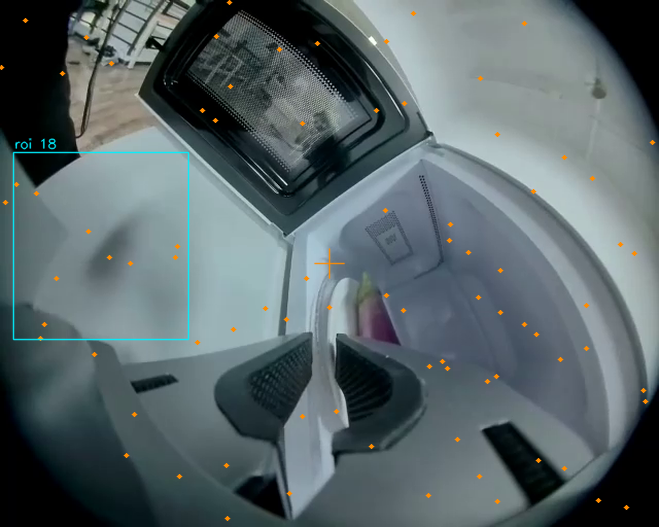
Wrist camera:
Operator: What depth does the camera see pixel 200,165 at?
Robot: 15.6 centimeters
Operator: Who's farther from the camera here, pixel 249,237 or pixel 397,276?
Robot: Pixel 397,276
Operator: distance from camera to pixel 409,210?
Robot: 21.7 centimeters
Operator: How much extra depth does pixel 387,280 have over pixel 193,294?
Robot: 25.3 centimeters
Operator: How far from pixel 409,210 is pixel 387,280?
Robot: 19.3 centimeters
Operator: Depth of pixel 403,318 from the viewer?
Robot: 32.3 centimeters
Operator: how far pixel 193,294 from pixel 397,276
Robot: 37.4 centimeters
